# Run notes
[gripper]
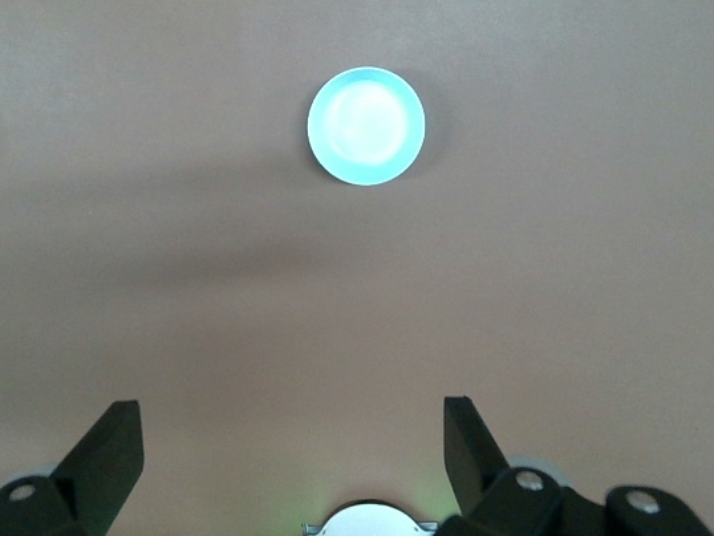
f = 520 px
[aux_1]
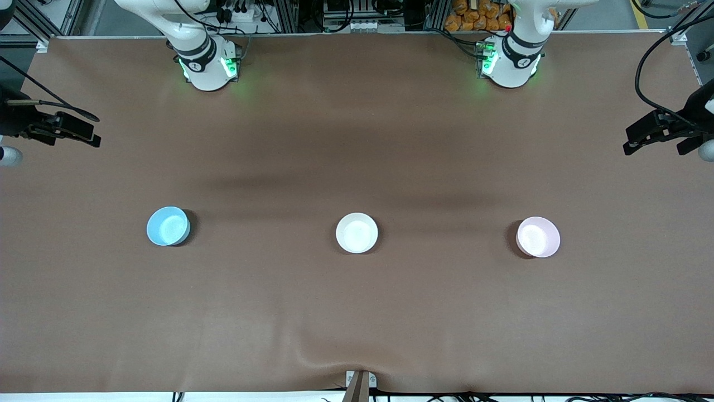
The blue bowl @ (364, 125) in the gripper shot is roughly 126 millimetres across.
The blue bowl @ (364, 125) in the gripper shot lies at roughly 562 millimetres from the camera.
